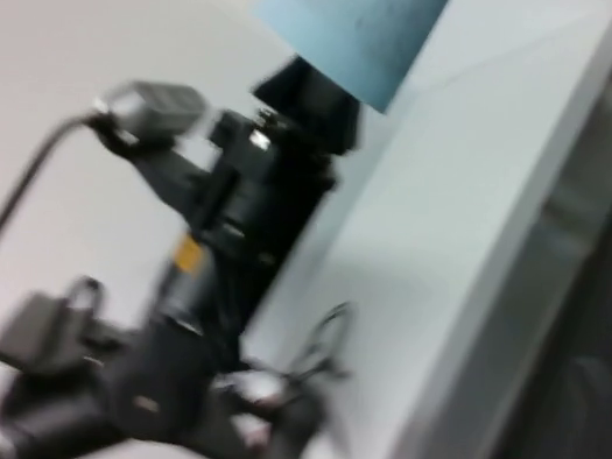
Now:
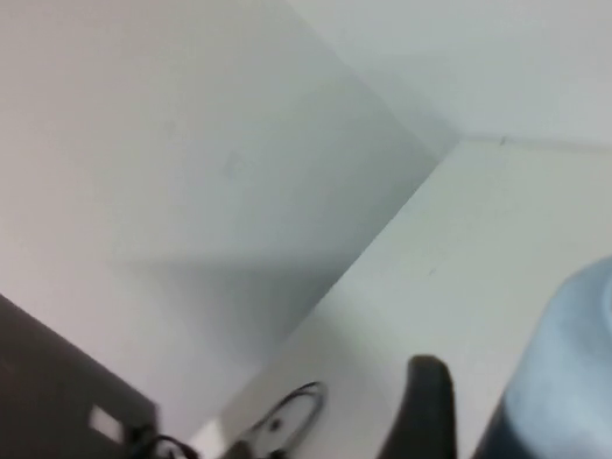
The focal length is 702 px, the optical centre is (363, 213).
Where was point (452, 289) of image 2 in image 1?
[442, 186]
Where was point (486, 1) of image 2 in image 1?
out of view
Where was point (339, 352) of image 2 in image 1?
[359, 275]
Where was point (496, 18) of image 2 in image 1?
out of view
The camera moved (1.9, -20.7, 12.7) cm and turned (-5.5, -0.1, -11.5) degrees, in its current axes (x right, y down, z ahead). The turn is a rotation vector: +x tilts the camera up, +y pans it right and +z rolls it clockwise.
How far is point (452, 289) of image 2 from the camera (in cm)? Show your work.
In image 1: (442, 186)
Lens distortion: small
With the camera's turn undone = (442, 186) rotated by (5.5, 0.1, 11.5) degrees = (454, 135)
Disparity in y = 135 - 289 = -154 px
Pixels from centre = 135 - 213 = -78 px
Depth = (focal length × move down - pixels from centre × move ahead) / disparity = (702 × (-20.7) - (-78) × 12.7) / (-154) = (-14531.4 - (-990.6)) / (-154) = -13540.8 / (-154) = 87.9 cm
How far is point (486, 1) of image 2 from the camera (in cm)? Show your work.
In image 1: out of view, so can't triangulate
Depth by eye ≈ 68.7 cm
